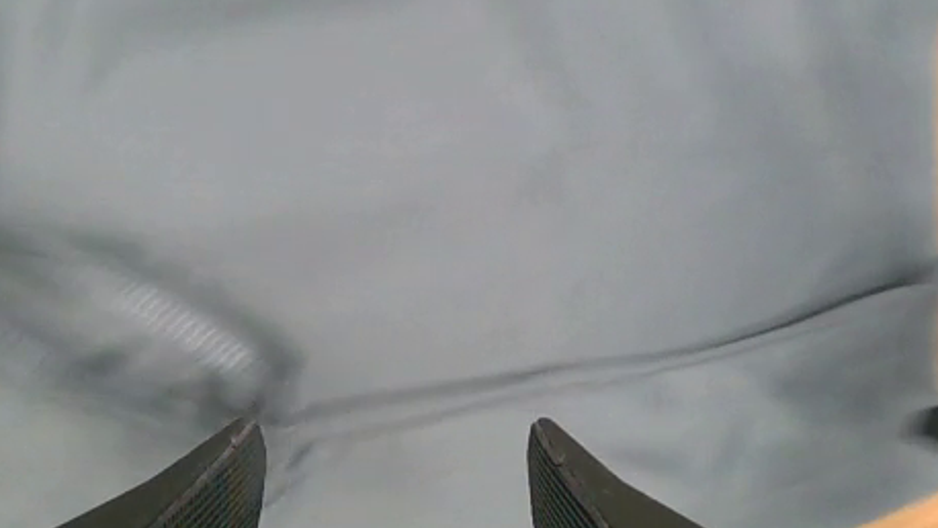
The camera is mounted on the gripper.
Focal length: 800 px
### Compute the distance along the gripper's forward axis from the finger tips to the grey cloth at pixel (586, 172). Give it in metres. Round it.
0.19

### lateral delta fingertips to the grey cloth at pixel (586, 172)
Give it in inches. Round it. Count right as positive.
3

